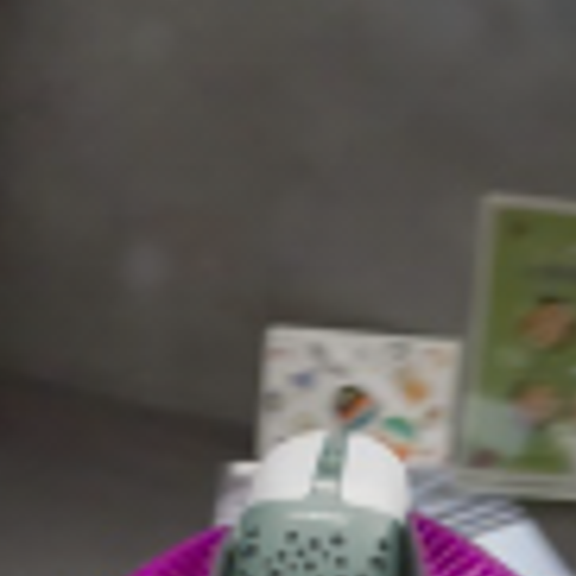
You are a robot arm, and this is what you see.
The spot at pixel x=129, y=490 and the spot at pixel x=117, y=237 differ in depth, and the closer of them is the spot at pixel x=129, y=490.
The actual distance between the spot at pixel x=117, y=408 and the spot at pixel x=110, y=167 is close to 0.32 metres.
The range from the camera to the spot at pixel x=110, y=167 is 0.67 metres.
